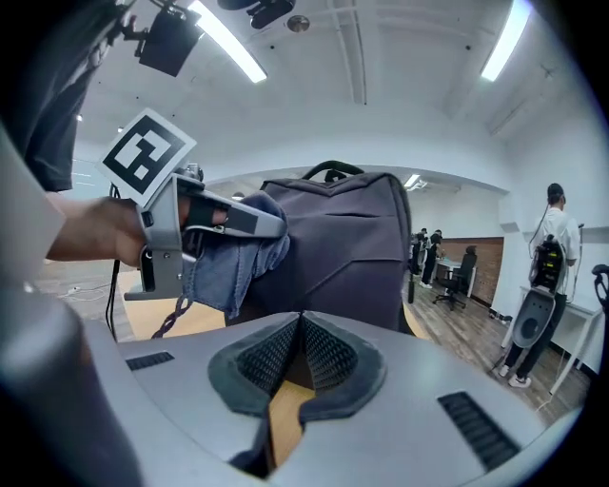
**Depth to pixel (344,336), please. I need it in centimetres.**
Close to 7.3 cm.

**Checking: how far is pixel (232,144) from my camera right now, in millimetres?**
Looks like 2803 mm.

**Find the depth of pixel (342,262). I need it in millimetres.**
157 mm, roughly.

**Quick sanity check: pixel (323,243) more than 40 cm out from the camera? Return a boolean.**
False

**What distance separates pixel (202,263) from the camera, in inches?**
I'd estimate 5.1 in.

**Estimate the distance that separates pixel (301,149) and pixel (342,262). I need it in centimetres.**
About 271.0 cm, straight-line.

